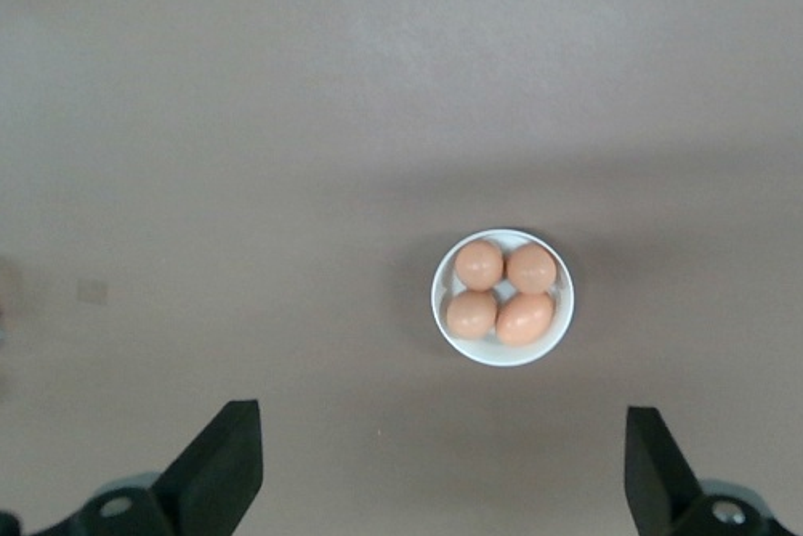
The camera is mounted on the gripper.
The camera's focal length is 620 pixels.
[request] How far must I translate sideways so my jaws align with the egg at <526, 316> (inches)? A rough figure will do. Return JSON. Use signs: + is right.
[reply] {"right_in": 2}
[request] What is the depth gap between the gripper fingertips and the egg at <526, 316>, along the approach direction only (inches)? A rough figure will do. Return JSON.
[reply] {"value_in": 13}
